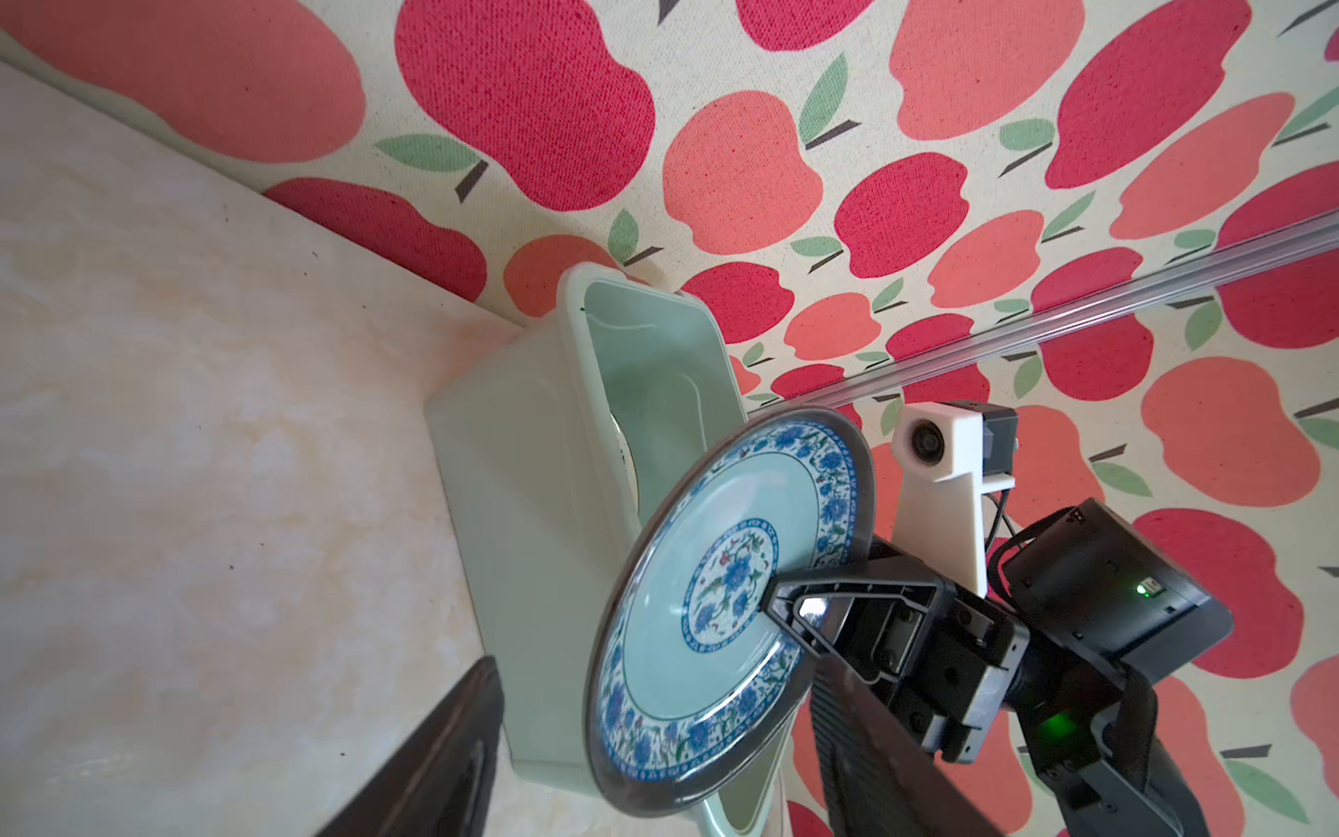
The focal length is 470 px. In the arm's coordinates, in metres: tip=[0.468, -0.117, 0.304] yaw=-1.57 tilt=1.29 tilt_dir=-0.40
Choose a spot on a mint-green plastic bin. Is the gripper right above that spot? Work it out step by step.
Mint-green plastic bin: at (625, 358)
Spot straight below the gripper: (180, 736)
Error right in the picture ≈ 0.207 m
Error up in the picture ≈ 0.328 m
Picture right, in the arm's axes = (cos(yaw), sin(yaw)) = (cos(-1.57), sin(-1.57)) = (0.001, -1.000)
Picture up, in the arm's axes = (-sin(yaw), cos(yaw)) = (1.000, 0.001)
Move = error right × picture right + error up × picture up = 0.207 × (0.001, -1.000) + 0.328 × (1.000, 0.001) = (0.328, -0.207) m
Target = tip + move = (0.468, -0.117) + (0.328, -0.207) = (0.796, -0.324) m
Distance to move = √(0.328² + (-0.207)²) = 0.388 m
Lined up (within 0.02 m)? 0.388 ≥ 0.02, so no
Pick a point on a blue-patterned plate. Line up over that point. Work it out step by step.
Blue-patterned plate: at (699, 678)
Spot straight below the gripper: (180, 736)
Error right in the picture ≈ 0.094 m
Error up in the picture ≈ 0.013 m
Picture right, in the arm's axes = (cos(yaw), sin(yaw)) = (cos(-1.57), sin(-1.57)) = (0.001, -1.000)
Picture up, in the arm's axes = (-sin(yaw), cos(yaw)) = (1.000, 0.001)
Move = error right × picture right + error up × picture up = 0.094 × (0.001, -1.000) + 0.013 × (1.000, 0.001) = (0.013, -0.094) m
Target = tip + move = (0.468, -0.117) + (0.013, -0.094) = (0.481, -0.211) m
Distance to move = √(0.013² + (-0.094)²) = 0.095 m
Already lined up (within 0.02 m)? 0.095 ≥ 0.02, so no
